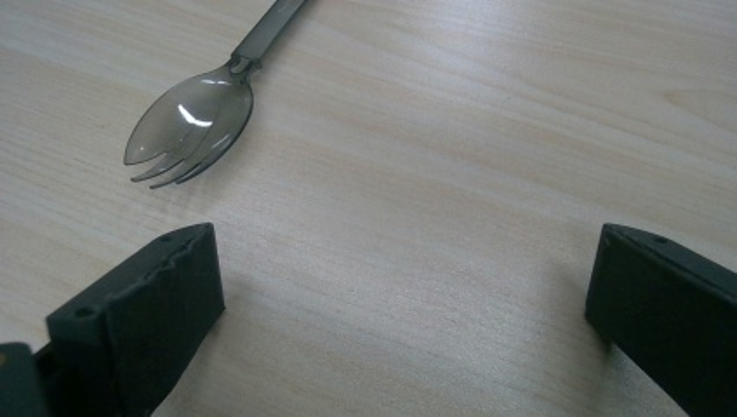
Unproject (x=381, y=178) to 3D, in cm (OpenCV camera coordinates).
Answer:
(0.4, -0.9, 11.7)

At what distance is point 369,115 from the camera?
127 mm

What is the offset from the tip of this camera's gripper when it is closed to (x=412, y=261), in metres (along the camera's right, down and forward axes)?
(0.004, 0.008, -0.007)

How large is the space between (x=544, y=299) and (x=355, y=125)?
77 mm

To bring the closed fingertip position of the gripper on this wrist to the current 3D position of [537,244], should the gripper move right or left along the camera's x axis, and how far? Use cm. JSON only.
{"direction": "right", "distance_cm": 4.0}

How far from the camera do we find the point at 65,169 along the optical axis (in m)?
0.117

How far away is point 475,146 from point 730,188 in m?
0.079

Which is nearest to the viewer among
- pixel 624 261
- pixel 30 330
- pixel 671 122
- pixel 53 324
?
pixel 53 324

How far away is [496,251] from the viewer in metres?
0.107

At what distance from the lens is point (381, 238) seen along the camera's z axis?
0.354 feet

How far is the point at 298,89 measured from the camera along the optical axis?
132 millimetres

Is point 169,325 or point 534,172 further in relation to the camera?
point 534,172

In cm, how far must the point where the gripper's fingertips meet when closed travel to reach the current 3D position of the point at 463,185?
2.5

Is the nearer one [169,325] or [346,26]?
[169,325]

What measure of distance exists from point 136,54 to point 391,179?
0.354 feet

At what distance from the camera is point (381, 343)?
9.5cm

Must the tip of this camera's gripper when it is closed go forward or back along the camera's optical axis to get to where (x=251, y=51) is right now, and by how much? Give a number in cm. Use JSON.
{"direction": "forward", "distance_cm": 1.9}

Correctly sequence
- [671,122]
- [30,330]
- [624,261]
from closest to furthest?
1. [624,261]
2. [30,330]
3. [671,122]

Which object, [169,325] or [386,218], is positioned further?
[386,218]

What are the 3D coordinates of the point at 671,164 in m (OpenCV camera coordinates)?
(0.097, -0.014, 0.120)

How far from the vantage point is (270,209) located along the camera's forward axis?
4.40 inches

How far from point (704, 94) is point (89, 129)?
21.2 cm

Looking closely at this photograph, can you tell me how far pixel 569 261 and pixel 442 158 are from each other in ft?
0.155

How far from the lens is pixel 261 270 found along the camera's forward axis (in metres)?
0.104

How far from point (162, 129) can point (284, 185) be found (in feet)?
0.138

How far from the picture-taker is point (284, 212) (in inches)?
4.38

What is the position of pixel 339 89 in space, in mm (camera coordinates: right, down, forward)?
(-10, -42, 132)
